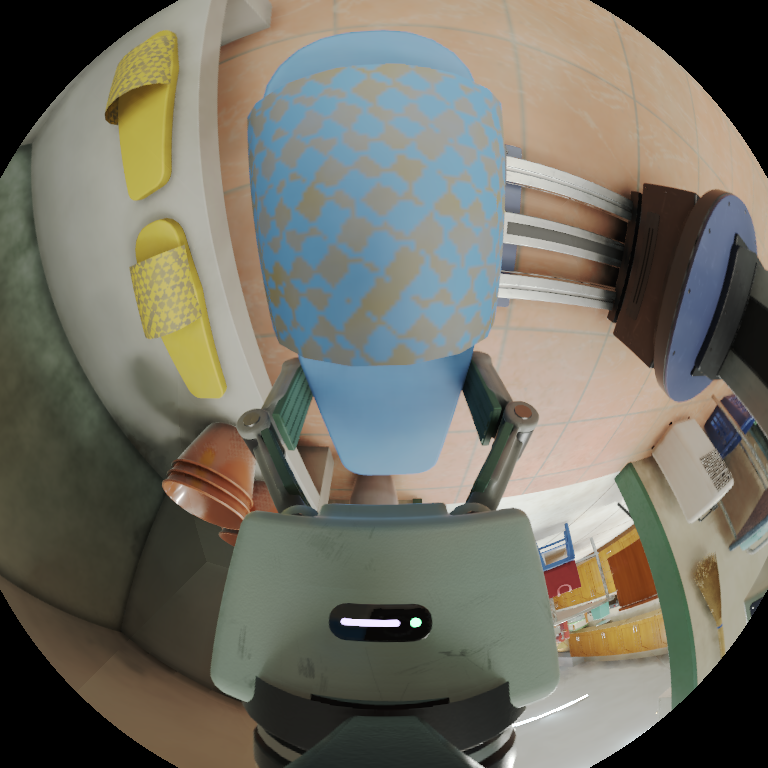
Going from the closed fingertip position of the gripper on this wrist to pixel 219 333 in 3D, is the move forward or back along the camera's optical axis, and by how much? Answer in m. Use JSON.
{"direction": "forward", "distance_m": 0.136}

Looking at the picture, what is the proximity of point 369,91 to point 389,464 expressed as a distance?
18.7 centimetres

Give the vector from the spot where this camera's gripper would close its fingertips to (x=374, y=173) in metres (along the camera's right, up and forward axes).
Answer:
(-0.004, 0.045, -0.089)

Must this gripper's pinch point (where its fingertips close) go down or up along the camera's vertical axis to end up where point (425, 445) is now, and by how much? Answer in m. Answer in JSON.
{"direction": "down", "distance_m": 0.042}

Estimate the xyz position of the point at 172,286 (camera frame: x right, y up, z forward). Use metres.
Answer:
(-0.217, 0.100, 0.195)

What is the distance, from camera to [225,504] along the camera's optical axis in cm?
26.9

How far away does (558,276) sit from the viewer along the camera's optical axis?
39.8 cm

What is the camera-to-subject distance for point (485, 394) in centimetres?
10.6

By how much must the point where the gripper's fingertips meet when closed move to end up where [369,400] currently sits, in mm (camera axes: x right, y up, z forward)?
(-9, -12, 0)

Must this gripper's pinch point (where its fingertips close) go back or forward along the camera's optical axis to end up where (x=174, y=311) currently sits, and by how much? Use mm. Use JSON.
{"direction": "forward", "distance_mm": 70}

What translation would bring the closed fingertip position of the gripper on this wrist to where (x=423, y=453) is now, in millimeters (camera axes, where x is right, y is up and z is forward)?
(24, -48, 28)

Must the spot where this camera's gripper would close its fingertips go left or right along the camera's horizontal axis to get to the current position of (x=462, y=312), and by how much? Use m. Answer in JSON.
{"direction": "right", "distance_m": 0.020}

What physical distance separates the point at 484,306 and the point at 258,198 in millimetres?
77

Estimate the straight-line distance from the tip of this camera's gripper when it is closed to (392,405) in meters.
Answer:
0.015

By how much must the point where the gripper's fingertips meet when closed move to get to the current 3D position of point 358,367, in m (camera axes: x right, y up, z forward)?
(-0.013, 0.005, -0.013)

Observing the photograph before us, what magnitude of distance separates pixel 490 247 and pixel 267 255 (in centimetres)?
6.6

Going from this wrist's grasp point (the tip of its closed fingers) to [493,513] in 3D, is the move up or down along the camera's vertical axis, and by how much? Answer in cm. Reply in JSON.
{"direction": "down", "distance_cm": 3.3}

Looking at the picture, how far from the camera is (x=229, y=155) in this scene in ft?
0.884

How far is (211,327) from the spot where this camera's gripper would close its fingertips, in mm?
257

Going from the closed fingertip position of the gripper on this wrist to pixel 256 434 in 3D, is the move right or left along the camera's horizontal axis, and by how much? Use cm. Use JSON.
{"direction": "left", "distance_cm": 5.1}
